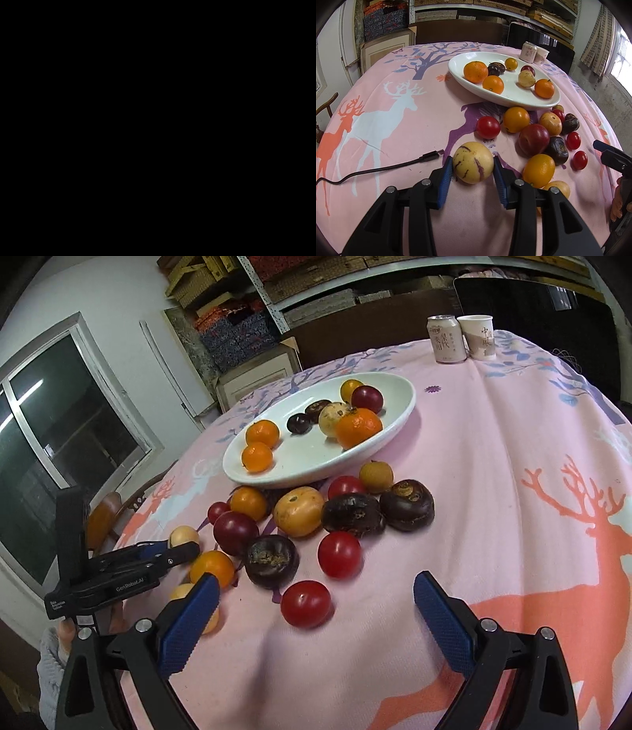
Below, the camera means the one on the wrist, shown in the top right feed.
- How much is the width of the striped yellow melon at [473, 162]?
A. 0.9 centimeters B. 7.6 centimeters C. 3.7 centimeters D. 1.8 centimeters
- C
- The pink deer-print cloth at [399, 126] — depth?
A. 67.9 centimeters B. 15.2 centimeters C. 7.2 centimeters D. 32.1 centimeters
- B
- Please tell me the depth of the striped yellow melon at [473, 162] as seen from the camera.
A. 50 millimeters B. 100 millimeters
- B
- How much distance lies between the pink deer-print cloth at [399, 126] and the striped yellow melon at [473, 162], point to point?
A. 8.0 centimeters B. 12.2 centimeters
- B
